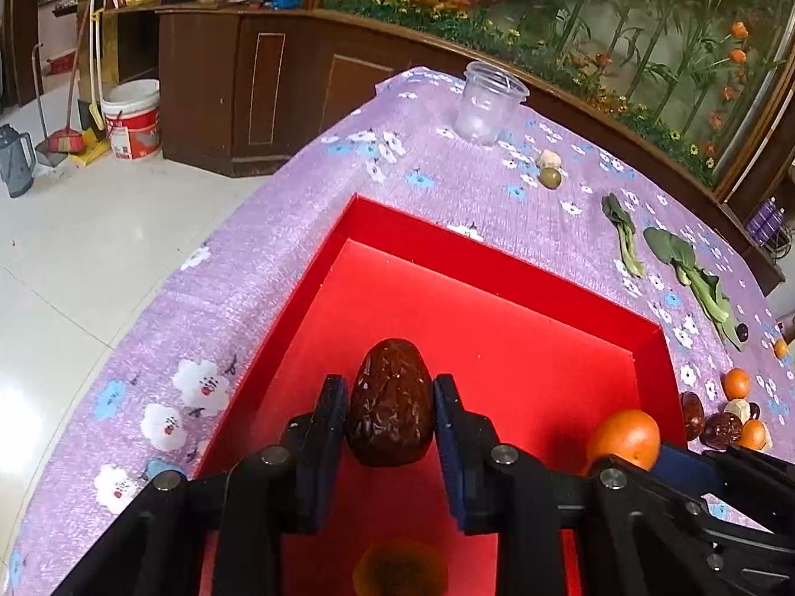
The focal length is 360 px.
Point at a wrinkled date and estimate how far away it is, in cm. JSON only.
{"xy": [390, 409], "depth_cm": 10.0}
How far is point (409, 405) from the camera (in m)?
0.101
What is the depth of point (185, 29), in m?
0.918
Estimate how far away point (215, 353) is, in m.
0.146
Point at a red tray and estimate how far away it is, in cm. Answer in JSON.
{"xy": [486, 271], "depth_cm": 21.6}
